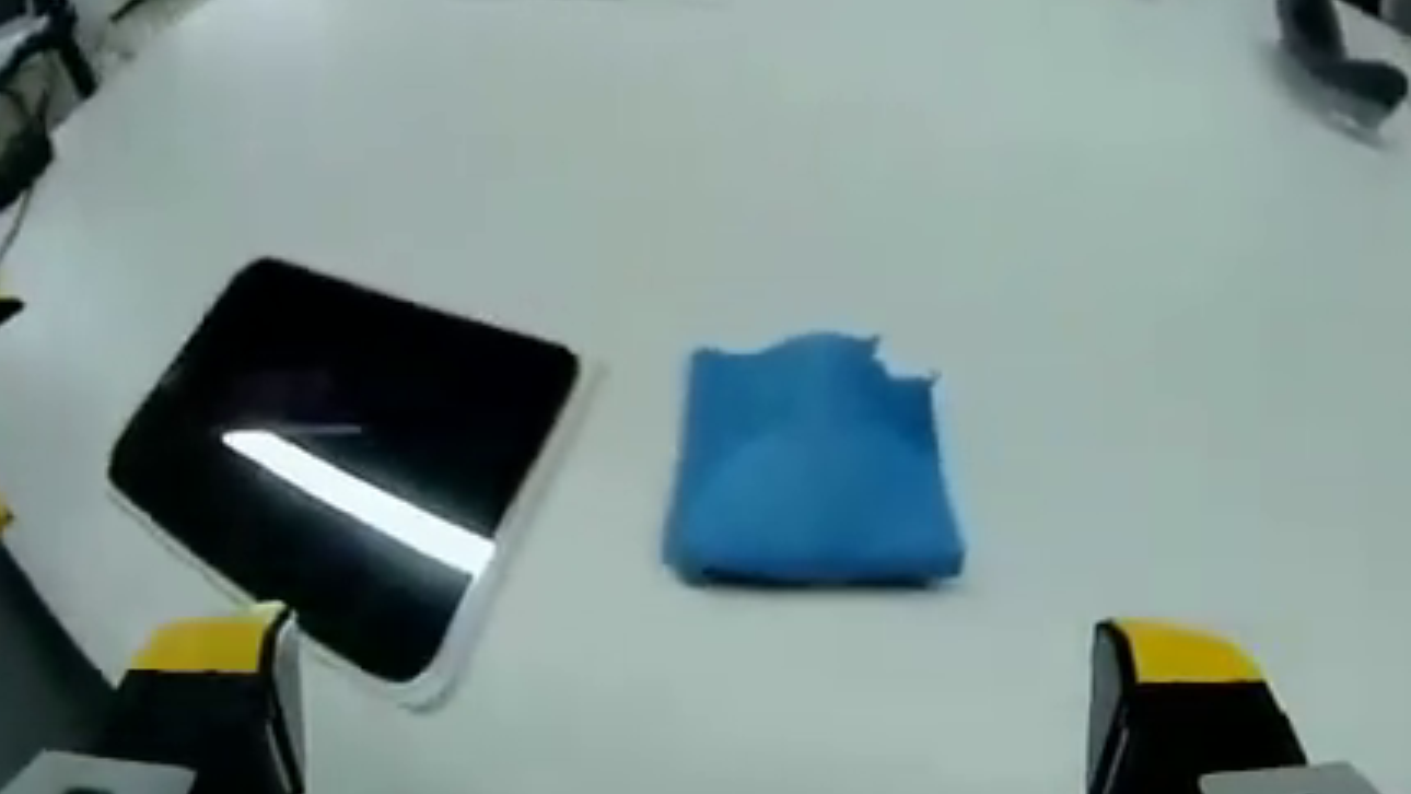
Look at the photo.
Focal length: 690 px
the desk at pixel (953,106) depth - 40.2cm.
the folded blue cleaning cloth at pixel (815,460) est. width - 10.0cm.
